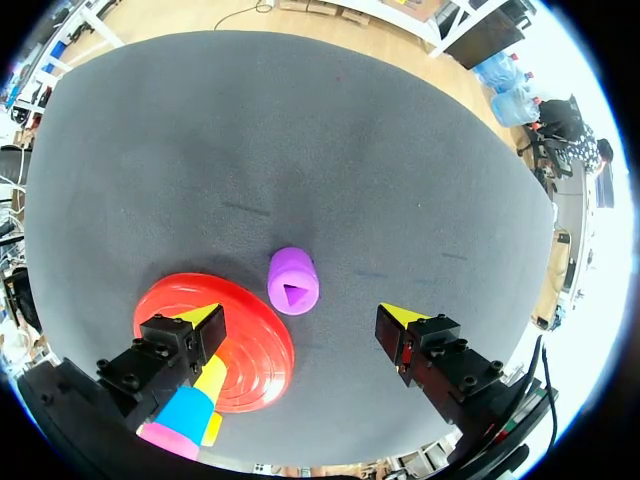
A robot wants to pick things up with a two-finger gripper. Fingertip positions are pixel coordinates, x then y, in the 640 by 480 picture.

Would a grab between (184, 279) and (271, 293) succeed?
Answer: No

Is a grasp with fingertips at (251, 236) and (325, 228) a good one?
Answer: No

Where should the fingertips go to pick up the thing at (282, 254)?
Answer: [[256, 277], [327, 272]]

